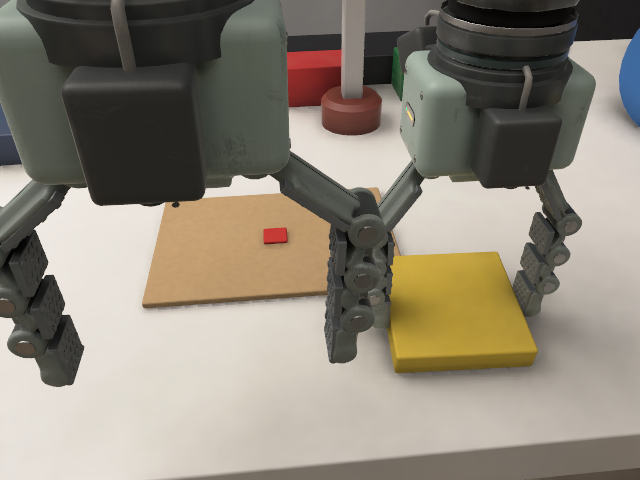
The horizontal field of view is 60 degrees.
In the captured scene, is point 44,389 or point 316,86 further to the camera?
point 316,86

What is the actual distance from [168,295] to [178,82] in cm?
29.2

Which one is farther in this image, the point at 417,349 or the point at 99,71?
the point at 417,349

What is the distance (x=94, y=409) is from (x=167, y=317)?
0.08 metres

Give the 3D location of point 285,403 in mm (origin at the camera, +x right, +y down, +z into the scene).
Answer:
(-21, 100, 338)

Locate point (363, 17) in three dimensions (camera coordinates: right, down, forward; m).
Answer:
(0.045, -0.230, 0.570)

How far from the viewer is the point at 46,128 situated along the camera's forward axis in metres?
0.16

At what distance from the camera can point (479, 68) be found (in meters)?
0.25

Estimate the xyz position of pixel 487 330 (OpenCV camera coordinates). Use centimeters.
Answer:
(10.8, 5.9, 35.7)

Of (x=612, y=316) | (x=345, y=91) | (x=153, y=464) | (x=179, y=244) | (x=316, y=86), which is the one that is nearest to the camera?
(x=153, y=464)

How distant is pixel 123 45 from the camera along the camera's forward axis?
0.14 meters

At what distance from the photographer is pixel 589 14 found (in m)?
1.25

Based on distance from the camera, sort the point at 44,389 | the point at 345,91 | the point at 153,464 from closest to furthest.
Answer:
the point at 153,464 < the point at 44,389 < the point at 345,91

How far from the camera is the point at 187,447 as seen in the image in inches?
12.39

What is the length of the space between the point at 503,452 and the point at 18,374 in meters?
0.31

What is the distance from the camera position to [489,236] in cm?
47.0

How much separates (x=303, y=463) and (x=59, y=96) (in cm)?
23.2

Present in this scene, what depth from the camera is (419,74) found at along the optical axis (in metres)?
0.27

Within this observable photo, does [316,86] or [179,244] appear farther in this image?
[316,86]

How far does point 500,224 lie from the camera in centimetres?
48.4

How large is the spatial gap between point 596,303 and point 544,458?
0.13 meters

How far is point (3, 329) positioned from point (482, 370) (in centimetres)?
33.2

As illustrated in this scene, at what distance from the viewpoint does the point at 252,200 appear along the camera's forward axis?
0.51 meters
